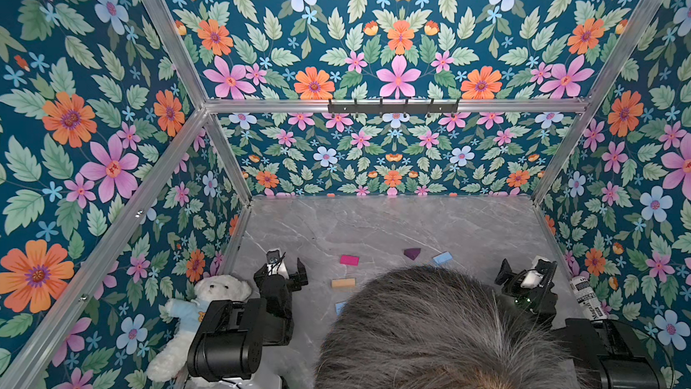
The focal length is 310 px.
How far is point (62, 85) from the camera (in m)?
0.553
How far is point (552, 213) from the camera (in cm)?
118.6
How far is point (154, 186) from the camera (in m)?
0.731
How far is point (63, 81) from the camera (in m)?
0.553
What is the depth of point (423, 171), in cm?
117.8
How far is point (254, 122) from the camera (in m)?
1.008
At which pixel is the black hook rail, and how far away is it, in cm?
(380, 108), 92.5 cm
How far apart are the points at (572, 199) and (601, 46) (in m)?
0.464
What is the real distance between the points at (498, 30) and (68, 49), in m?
0.937
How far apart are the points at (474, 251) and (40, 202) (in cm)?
107.8
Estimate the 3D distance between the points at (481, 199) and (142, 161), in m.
1.109
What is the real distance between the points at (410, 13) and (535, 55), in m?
0.369
